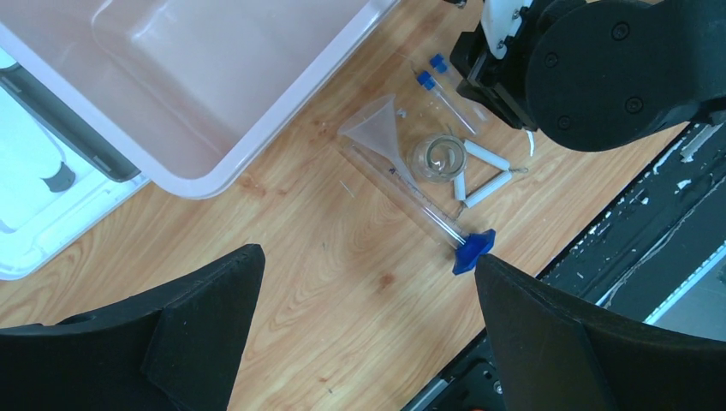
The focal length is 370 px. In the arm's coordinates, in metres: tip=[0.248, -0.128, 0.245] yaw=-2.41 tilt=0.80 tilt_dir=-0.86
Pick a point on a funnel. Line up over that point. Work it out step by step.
Funnel: pixel (369, 128)
Spot straight below the gripper: (365, 211)
Offset right in the picture ~ 0.001 m
Offset up in the picture ~ 0.078 m
Picture right, in the arm's axes = (cos(yaw), sin(yaw)) = (cos(-2.41), sin(-2.41)) = (-0.744, -0.668)
Picture up, in the arm's axes = (-sin(yaw), cos(yaw)) = (0.668, -0.744)
Move = offset right * picture right + offset up * picture up = 0.001 * (-0.744, -0.668) + 0.078 * (0.668, -0.744) = (0.051, -0.059) m
Goal = tip + move = (0.248, -0.128) + (0.051, -0.059) = (0.299, -0.187) m
Length of the move = sqrt(0.051**2 + (-0.059)**2) = 0.078 m
Lined up before the move (within 0.02 m)? 0.078 >= 0.02, so no
